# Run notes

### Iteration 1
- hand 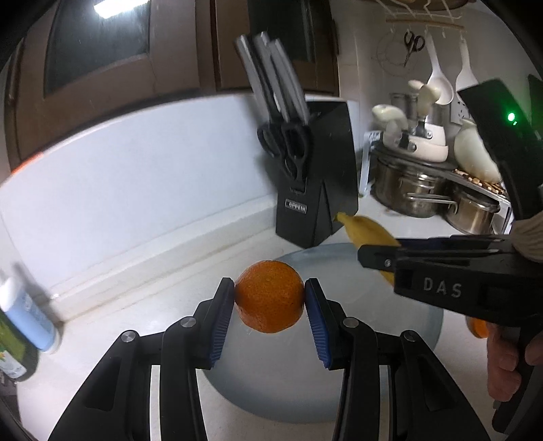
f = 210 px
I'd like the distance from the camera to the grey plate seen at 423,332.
Around 6.7 inches
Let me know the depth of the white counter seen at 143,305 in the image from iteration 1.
Around 9.9 inches
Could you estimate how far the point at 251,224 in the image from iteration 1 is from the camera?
Around 14.5 inches

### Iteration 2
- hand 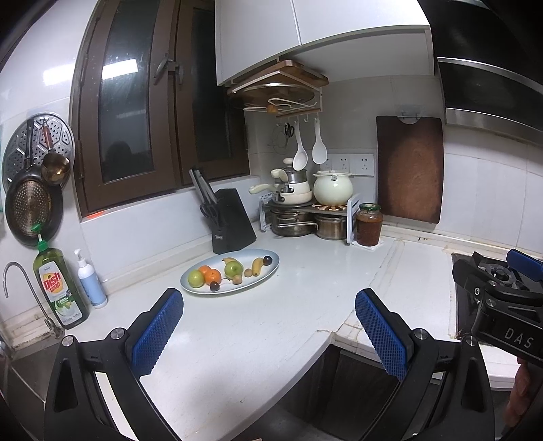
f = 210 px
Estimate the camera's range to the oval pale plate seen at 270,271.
Around 23.5 inches
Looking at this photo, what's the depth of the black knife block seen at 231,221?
Around 28.7 inches
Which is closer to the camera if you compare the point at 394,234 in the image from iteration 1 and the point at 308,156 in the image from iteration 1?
The point at 308,156 in the image from iteration 1
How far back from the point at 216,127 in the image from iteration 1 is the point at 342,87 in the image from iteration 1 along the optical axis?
Around 7.0 inches
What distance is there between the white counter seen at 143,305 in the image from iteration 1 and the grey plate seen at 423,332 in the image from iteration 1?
Around 14.7 inches
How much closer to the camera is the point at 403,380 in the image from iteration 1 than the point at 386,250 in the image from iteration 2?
24.2 inches
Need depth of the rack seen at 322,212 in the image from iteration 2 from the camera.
Around 29.1 inches
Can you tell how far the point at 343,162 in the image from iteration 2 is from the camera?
Around 32.0 inches
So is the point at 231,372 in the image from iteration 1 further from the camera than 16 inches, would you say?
No
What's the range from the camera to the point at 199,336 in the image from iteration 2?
Around 15.0 inches
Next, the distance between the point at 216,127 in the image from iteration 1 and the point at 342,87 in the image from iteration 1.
Around 16.3 inches
